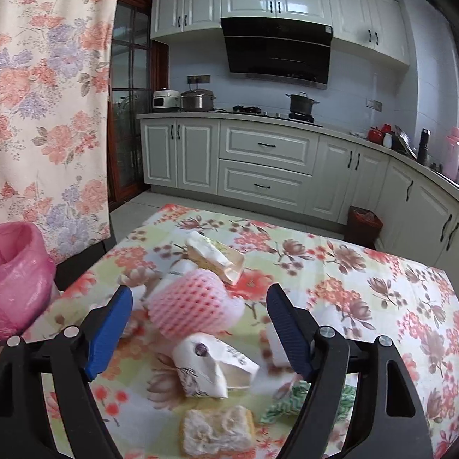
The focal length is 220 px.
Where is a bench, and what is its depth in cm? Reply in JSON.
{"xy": [375, 282], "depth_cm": 30.0}
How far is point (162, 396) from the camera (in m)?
0.181
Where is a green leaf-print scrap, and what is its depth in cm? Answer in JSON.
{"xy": [297, 399], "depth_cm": 14.8}
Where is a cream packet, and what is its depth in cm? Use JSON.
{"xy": [213, 256], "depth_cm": 30.7}
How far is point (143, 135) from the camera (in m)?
1.812
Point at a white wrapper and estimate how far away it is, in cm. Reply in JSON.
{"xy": [213, 367], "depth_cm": 17.0}
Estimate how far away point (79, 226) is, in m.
0.633
